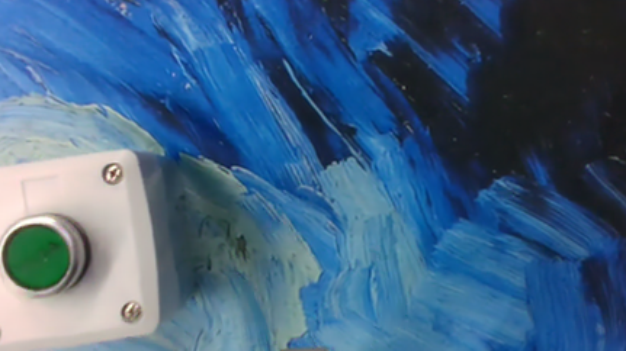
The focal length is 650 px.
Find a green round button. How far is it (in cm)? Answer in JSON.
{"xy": [37, 251], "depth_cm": 22.4}
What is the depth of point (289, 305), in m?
0.30
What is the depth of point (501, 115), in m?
0.30
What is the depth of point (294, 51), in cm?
30.5
